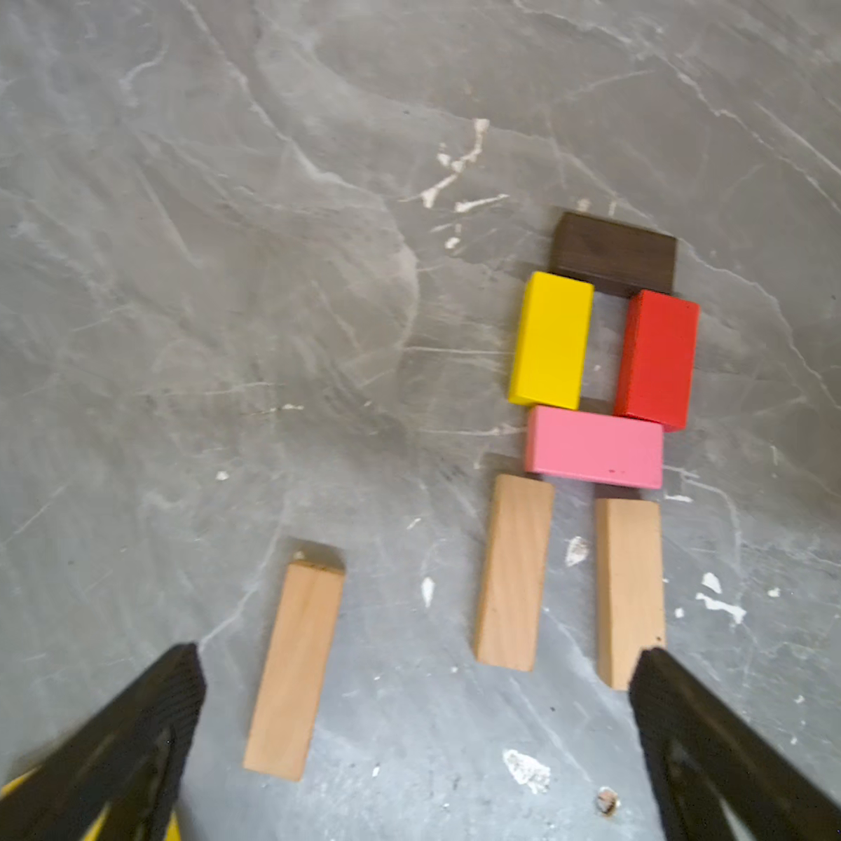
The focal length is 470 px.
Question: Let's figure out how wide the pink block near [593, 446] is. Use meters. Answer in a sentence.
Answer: For the pink block near [593, 446], the width is 0.030 meters.

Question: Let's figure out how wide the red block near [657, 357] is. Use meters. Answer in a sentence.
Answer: For the red block near [657, 357], the width is 0.033 meters.

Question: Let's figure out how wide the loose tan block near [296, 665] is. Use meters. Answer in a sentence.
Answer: For the loose tan block near [296, 665], the width is 0.025 meters.

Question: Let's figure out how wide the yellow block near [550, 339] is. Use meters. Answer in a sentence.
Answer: For the yellow block near [550, 339], the width is 0.034 meters.

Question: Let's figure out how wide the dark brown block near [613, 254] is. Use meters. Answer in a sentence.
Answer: For the dark brown block near [613, 254], the width is 0.035 meters.

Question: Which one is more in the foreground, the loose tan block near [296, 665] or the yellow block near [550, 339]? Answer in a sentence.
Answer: Depth-wise, of the loose tan block near [296, 665] and the yellow block near [550, 339], the nearer is the loose tan block.

